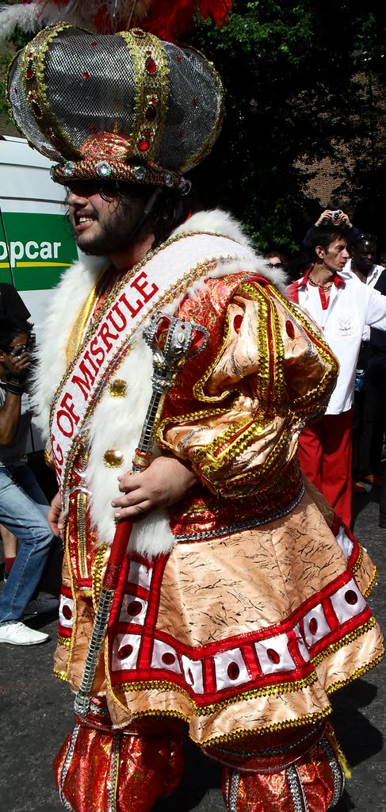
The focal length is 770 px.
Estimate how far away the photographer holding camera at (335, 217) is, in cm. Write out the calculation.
Endpoints: (305, 233), (359, 233)
Actual span ~ 31.6 cm
Apparent span = 359 - 305 = 54 px
Distance = focal length * actual span / apparent span = 770 * 31.6 / 54 = 450.6 cm
